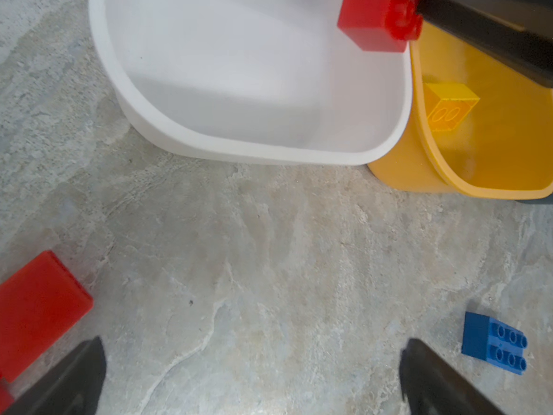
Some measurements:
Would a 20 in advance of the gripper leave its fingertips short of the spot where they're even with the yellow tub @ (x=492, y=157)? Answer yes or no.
no
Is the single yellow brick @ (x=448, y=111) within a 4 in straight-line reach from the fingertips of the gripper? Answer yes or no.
no
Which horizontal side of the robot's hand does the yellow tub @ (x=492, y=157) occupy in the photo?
right
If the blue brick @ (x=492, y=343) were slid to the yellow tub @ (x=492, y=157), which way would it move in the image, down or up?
up
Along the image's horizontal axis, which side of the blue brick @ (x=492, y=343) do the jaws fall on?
left
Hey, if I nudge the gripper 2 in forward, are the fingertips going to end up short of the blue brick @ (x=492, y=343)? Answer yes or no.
yes
